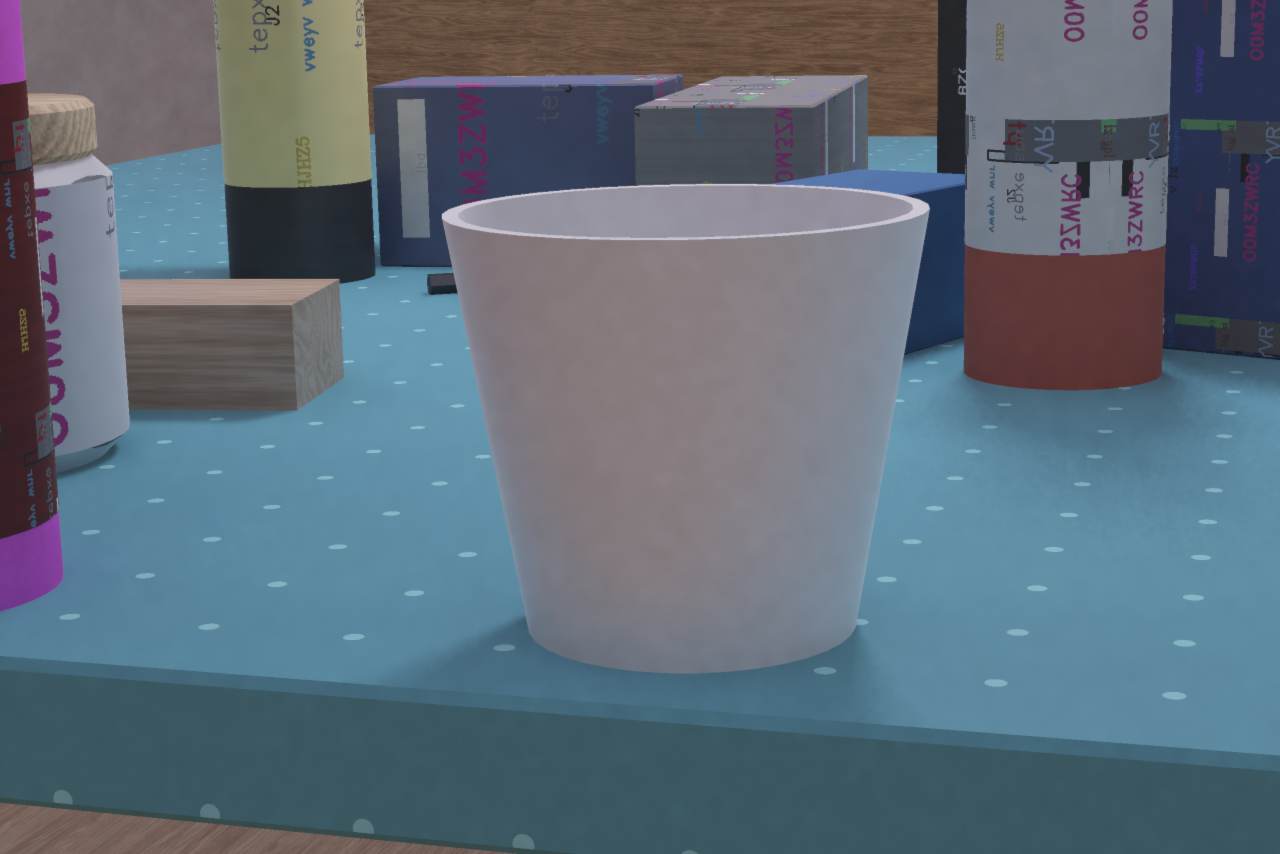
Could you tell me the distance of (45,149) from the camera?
56.5 centimetres

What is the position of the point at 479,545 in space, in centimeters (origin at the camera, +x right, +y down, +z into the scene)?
(-3.6, 2.7, 50.2)

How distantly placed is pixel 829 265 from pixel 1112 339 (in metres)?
0.29

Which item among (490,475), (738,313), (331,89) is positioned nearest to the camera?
(738,313)

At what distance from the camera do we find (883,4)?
4.00 meters

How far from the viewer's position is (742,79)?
102.7cm

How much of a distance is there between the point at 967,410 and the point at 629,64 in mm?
3834

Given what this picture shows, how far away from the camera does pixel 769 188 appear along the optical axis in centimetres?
46.3

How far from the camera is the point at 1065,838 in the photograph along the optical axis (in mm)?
374

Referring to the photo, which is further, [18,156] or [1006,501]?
[1006,501]

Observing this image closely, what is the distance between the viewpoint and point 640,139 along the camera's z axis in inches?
34.12

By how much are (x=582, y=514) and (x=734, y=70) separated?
3.90 metres

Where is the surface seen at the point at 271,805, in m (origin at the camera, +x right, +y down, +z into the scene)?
(-0.068, 0.070, 0.417)

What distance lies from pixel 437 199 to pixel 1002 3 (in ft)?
1.16

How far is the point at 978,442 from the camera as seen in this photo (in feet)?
1.95

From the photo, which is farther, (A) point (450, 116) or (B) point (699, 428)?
(A) point (450, 116)

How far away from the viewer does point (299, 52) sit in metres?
0.89
